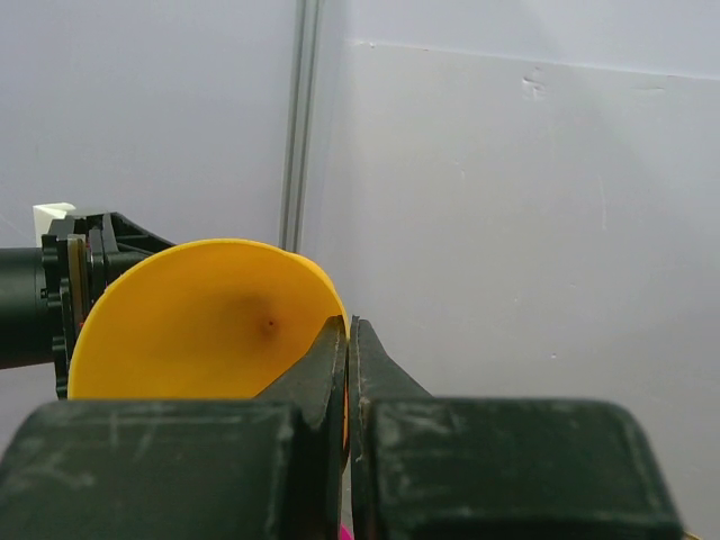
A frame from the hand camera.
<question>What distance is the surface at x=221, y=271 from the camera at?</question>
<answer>About 14.4 cm</answer>
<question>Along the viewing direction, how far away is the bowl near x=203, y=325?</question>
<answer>About 15.7 cm</answer>
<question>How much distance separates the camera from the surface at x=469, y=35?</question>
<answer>About 56.0 cm</answer>
